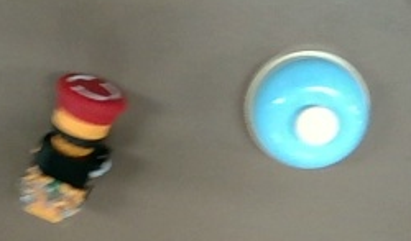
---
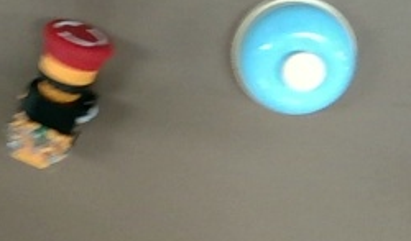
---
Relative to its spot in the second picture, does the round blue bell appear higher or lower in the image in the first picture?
lower
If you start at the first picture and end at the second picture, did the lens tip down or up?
down
